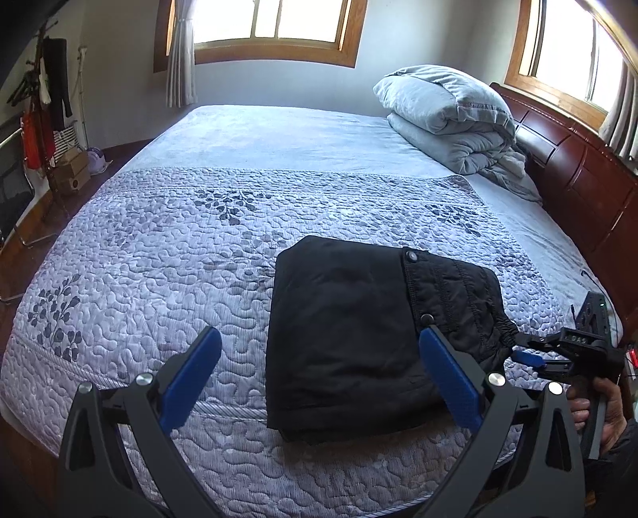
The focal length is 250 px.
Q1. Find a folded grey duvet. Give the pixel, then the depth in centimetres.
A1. (447, 120), 84 cm

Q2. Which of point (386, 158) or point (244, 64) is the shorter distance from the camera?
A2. Point (386, 158).

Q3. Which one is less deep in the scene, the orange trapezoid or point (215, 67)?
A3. Orange trapezoid not found.

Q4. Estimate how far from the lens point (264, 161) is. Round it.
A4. 73 cm.

